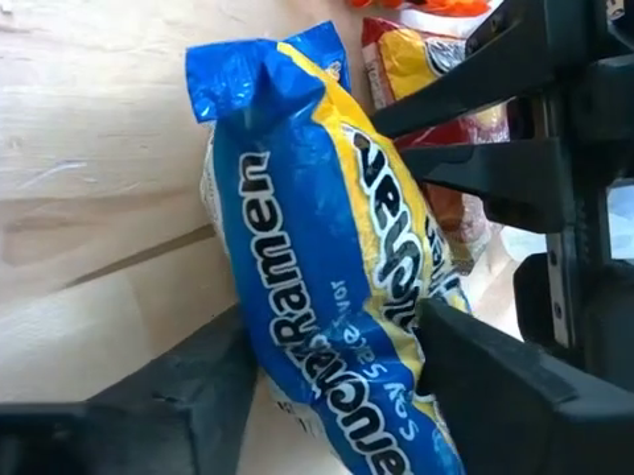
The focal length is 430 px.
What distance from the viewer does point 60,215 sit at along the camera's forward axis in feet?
0.293

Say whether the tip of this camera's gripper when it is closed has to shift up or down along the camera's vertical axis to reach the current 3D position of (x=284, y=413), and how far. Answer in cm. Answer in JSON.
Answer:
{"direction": "down", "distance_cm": 3.4}

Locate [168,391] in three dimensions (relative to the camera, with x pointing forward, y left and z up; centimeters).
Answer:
(6.0, 2.1, -2.2)

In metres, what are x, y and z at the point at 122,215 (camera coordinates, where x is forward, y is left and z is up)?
(0.100, 0.046, 0.005)

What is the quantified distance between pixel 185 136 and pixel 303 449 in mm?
101

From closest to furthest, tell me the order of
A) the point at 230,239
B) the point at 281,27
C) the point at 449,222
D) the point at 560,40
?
the point at 230,239
the point at 560,40
the point at 281,27
the point at 449,222

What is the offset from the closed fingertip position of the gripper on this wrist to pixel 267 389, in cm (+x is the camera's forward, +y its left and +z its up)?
(1.7, 2.1, -2.5)

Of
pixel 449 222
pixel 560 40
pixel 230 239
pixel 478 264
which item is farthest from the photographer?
pixel 478 264

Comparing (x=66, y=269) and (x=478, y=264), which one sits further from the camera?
(x=478, y=264)

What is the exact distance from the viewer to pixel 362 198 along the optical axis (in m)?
0.083

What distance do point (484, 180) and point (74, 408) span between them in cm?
13.9

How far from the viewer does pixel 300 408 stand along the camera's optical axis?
0.289 feet

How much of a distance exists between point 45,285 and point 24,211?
0.61 inches

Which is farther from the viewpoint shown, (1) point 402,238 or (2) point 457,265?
(2) point 457,265

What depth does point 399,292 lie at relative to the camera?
0.298ft

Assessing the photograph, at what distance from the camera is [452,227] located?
0.602ft

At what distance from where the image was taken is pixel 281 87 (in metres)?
0.075

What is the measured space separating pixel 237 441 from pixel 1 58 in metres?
0.091

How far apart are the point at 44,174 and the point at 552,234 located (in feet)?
0.484

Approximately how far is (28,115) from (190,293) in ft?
0.178

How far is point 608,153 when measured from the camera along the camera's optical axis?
0.132m

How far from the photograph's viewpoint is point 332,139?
7.9 cm

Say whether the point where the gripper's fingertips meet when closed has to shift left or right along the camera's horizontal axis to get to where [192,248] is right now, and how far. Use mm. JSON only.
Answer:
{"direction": "left", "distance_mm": 40}

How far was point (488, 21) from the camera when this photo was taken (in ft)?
0.488

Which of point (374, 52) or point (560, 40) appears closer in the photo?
point (560, 40)

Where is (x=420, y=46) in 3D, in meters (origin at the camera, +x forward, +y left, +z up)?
(0.179, -0.043, 0.079)

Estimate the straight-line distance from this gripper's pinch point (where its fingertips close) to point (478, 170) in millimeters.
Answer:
74
